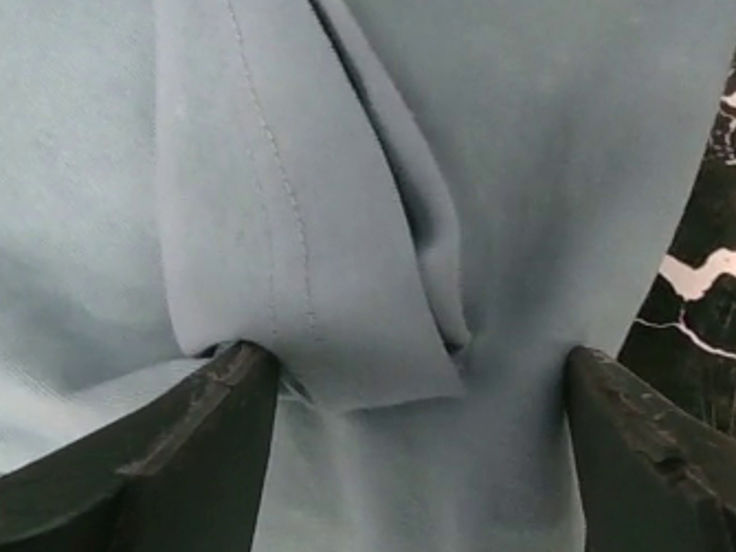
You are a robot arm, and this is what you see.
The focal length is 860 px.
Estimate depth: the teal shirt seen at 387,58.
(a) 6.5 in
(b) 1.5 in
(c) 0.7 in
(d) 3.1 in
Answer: a
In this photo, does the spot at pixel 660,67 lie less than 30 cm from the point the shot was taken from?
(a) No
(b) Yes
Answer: b
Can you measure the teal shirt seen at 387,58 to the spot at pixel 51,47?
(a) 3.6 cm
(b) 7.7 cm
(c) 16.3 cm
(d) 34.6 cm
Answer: b
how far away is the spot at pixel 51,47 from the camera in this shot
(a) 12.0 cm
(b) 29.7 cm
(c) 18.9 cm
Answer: c
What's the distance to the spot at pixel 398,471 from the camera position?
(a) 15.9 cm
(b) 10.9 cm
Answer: a
